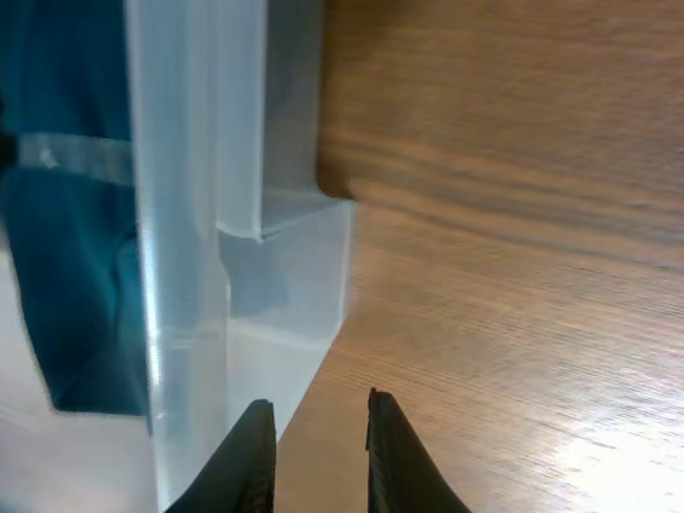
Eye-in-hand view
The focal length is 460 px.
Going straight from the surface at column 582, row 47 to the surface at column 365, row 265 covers 111 millimeters.
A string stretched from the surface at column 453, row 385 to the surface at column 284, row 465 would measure 107 millimeters.
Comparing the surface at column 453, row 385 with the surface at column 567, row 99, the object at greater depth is the surface at column 453, row 385.
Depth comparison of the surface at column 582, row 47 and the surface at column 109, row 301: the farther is the surface at column 109, row 301.
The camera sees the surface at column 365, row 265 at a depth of 204 millimeters.
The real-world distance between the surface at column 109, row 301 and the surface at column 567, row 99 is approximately 226 millimeters.
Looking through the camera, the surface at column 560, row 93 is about 165 millimeters away.
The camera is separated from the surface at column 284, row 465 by 248 millimeters.
